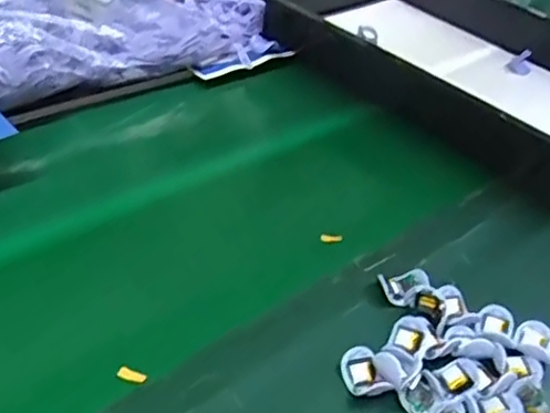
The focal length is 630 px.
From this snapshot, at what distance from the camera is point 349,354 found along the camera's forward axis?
0.509 meters

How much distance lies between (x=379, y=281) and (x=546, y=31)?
23.71 inches

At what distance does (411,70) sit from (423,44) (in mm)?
444

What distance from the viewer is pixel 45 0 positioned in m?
0.830

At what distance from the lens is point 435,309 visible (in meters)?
0.558

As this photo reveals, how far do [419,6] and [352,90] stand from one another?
1.113 ft

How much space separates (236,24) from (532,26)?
0.456 meters

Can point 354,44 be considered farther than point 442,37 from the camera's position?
No

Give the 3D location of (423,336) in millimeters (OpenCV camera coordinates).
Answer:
(123, 108, 536)

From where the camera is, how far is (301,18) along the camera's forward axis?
34.95 inches

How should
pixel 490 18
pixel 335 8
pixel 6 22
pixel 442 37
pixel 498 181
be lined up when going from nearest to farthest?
pixel 6 22
pixel 498 181
pixel 490 18
pixel 442 37
pixel 335 8

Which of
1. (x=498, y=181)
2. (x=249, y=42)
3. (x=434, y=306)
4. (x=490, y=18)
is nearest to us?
(x=434, y=306)

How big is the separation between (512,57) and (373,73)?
322 millimetres

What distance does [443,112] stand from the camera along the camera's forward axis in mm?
800

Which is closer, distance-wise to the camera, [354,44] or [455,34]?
[354,44]

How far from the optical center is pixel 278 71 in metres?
1.013

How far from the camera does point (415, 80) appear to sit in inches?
31.40

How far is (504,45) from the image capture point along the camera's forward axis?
106.4 centimetres

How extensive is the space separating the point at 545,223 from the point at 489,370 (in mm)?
349

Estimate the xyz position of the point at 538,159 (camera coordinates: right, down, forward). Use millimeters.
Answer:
(294, -52, 722)

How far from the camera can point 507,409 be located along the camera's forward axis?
486mm

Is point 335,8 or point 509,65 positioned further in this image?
point 335,8

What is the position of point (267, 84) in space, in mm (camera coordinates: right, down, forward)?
(-13, -204, 1046)
